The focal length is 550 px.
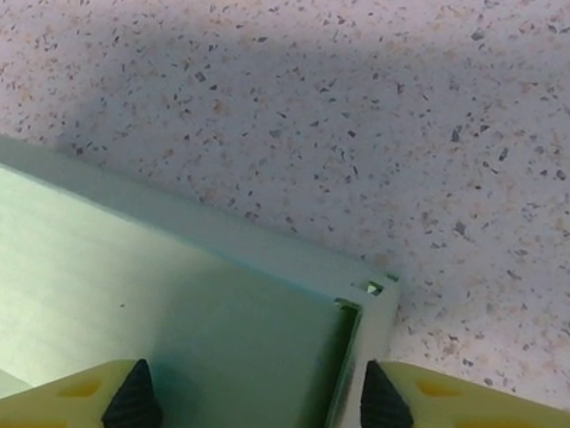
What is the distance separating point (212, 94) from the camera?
0.692ft

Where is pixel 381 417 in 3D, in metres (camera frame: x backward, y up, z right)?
(-0.085, -0.031, 0.014)

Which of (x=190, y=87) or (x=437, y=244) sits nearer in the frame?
(x=437, y=244)

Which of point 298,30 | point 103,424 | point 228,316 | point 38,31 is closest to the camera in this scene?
point 103,424

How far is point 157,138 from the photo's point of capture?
213 millimetres

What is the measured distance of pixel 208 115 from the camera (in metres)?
0.210

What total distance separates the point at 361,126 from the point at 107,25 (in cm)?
12.0

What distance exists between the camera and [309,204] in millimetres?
195

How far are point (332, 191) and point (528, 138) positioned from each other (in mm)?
66

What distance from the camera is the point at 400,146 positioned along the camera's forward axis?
191 millimetres

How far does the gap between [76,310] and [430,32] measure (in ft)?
0.511

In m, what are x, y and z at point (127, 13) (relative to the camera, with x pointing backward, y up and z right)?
(-0.227, 0.086, -0.068)

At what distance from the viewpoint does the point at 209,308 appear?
92 mm

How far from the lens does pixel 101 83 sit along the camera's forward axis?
224 millimetres

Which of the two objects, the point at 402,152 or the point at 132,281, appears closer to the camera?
the point at 132,281

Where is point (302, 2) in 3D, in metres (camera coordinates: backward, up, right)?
(-0.209, 0.082, 0.007)

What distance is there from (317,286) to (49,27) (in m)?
0.205

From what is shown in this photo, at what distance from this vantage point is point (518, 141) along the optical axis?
18.3cm

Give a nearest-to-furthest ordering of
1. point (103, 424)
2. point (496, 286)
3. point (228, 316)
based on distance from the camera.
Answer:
point (103, 424) → point (228, 316) → point (496, 286)

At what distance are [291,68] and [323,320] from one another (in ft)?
0.456

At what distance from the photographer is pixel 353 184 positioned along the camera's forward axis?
193 millimetres

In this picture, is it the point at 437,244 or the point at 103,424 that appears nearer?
the point at 103,424

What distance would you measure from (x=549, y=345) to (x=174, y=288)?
127 millimetres
